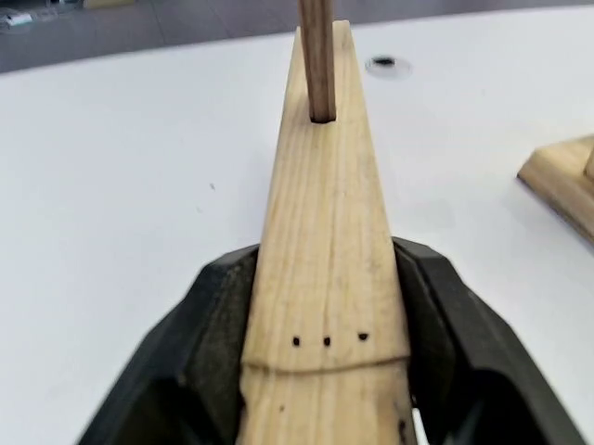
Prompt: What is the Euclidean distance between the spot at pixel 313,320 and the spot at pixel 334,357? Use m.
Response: 0.010 meters

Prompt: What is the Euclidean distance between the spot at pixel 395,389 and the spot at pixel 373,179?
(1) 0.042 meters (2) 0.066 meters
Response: 2

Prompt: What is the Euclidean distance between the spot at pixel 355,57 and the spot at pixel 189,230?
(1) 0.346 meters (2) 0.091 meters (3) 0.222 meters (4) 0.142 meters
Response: 4

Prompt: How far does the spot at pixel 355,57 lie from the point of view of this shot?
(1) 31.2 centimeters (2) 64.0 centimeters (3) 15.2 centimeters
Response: 3

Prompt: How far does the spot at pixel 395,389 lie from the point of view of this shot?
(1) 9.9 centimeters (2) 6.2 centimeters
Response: 2

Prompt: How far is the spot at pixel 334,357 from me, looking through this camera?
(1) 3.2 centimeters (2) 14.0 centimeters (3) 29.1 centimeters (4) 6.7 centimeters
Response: 4

